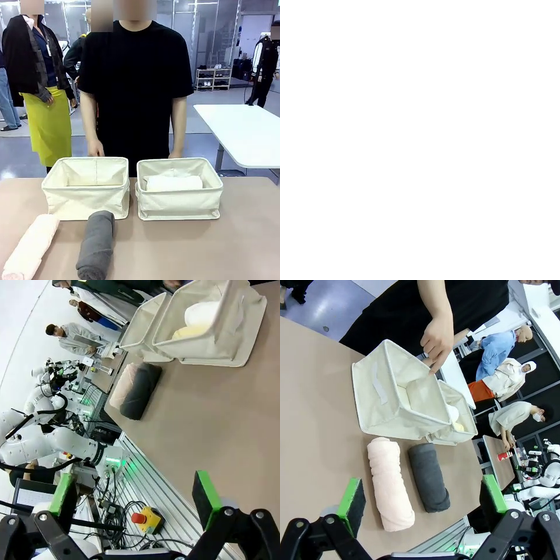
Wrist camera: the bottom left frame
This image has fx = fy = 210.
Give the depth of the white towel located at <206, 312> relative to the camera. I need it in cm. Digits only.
49.2
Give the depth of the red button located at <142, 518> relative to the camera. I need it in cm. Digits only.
65.9
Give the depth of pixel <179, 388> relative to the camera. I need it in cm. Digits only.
62.3
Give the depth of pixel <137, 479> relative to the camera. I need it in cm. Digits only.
92.6
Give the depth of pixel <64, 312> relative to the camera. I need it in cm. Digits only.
461.0
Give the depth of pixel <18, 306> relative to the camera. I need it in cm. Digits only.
406.0
